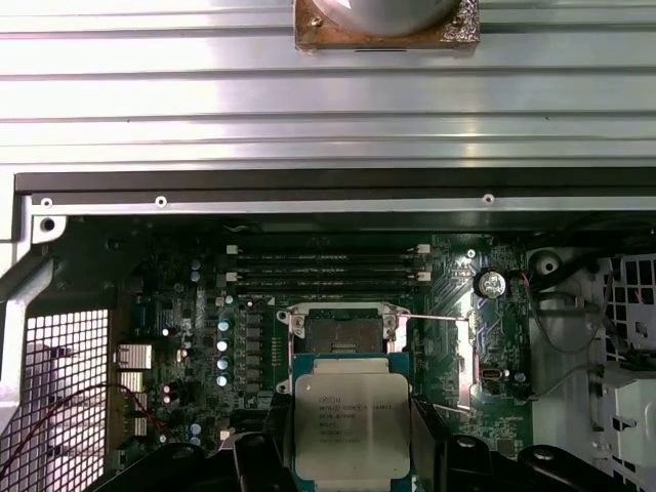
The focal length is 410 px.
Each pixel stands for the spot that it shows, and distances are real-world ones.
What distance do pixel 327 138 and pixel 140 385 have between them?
242mm

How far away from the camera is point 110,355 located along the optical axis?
28.0 centimetres

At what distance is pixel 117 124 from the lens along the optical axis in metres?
0.351

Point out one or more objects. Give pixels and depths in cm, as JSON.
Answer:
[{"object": "cpu", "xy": [351, 420], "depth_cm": 14.7}]

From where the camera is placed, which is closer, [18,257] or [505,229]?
[18,257]

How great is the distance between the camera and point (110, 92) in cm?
35.3

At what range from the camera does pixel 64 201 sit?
171 millimetres

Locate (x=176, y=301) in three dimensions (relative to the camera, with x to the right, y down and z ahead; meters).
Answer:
(-0.119, 0.040, 0.317)

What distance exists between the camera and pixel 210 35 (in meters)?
0.356

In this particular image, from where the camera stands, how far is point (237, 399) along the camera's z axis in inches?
12.18

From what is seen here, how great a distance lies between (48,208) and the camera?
0.171m

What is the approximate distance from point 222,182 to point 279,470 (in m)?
0.115

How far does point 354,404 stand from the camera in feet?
0.484

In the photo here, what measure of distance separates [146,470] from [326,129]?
0.991 ft

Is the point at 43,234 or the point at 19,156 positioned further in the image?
the point at 19,156

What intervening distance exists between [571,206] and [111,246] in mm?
238

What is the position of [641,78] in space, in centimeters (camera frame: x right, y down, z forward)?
(27.4, -15.1, 35.1)

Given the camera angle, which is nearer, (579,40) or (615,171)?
(615,171)
